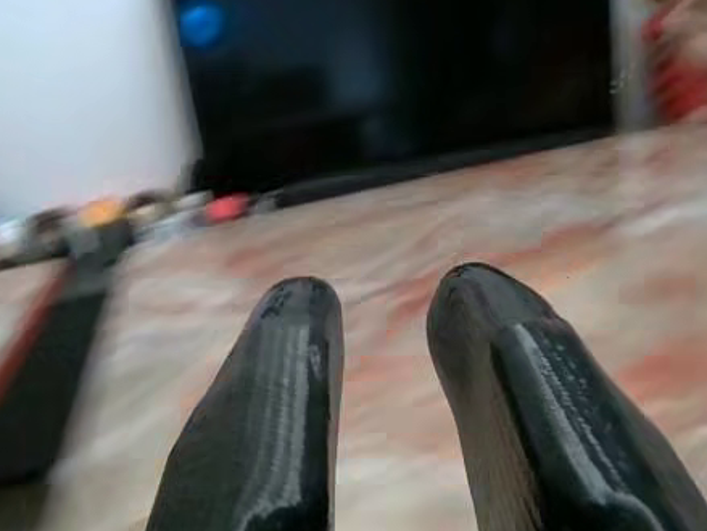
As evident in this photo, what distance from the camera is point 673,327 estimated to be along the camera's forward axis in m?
0.44

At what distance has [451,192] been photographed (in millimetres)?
874

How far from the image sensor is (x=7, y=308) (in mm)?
757

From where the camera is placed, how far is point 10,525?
41.5 cm

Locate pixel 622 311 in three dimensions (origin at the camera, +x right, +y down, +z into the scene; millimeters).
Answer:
(192, 33, 469)

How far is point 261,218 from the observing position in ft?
2.96

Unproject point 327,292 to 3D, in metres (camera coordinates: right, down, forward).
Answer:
(-0.004, 0.004, 0.096)

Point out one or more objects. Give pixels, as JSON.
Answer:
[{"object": "large black television screen", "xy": [384, 26]}]

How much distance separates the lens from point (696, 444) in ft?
1.04

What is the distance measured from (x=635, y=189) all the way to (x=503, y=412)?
0.79 meters

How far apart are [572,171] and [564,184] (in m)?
0.06

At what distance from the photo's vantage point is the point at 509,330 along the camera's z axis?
0.249 feet

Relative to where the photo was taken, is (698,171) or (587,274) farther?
(698,171)

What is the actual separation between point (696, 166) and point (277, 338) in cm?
89.3

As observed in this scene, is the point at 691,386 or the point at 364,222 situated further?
the point at 364,222

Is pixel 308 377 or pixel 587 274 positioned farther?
pixel 587 274

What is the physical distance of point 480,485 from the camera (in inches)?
3.42
